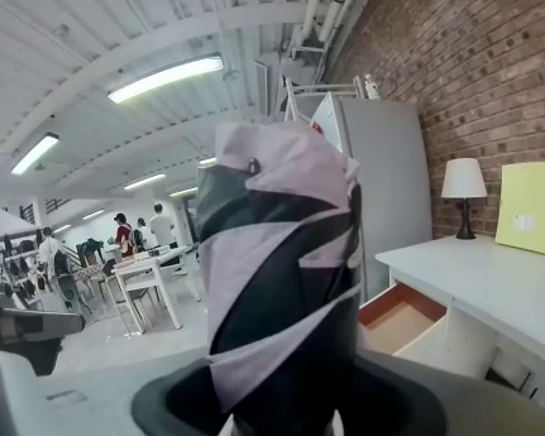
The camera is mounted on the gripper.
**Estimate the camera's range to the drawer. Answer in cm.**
59.7

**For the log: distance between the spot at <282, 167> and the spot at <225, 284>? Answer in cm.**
5.1

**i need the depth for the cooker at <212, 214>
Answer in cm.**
no cooker visible

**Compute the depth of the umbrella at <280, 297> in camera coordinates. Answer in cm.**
6.4

